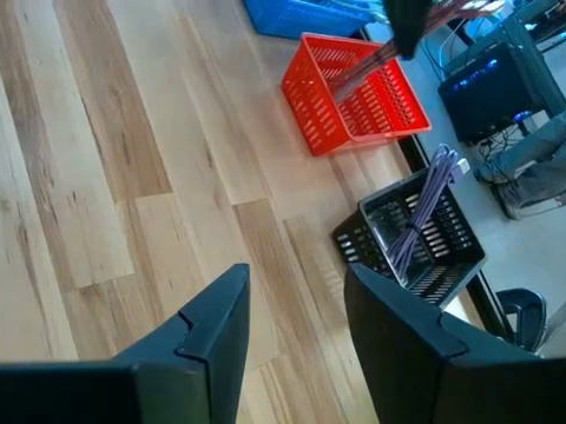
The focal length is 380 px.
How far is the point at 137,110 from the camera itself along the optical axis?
0.932ft

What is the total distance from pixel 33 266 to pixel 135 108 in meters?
0.136

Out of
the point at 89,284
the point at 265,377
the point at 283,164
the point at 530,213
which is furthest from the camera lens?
the point at 530,213

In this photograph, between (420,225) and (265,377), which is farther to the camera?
(420,225)

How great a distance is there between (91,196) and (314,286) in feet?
0.613

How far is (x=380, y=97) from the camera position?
454mm

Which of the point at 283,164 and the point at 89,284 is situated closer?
the point at 89,284

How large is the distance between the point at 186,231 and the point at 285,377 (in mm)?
128

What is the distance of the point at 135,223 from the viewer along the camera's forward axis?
251 mm

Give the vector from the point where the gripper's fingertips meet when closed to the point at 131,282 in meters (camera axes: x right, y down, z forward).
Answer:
(-0.102, 0.026, 0.127)

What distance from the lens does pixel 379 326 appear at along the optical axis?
0.269 ft

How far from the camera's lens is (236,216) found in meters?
0.303

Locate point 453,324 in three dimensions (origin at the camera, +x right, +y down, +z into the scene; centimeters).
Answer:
(3.1, 2.0, 7.0)

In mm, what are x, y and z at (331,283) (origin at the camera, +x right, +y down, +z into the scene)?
(43, 62, 337)

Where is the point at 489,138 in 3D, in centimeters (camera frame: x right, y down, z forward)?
(151.1, -54.0, 284.3)

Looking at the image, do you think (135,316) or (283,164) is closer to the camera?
(135,316)

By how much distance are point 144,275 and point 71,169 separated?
8.3 cm

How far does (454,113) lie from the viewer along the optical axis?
2.752 metres

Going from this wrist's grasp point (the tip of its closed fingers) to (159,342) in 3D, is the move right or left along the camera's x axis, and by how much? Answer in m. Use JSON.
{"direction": "left", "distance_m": 0.026}

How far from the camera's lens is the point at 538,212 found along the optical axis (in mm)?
3074

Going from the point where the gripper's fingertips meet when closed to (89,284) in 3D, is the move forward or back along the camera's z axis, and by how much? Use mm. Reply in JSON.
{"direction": "forward", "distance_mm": 112}

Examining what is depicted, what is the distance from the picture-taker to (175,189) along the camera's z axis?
279mm

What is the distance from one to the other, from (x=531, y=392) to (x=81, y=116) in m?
0.283

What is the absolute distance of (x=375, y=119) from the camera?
1.512 feet

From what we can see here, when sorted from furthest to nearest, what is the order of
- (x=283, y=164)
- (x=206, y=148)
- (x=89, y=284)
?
(x=283, y=164) > (x=206, y=148) > (x=89, y=284)

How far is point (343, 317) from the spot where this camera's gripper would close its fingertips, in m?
0.238

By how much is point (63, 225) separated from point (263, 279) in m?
0.145
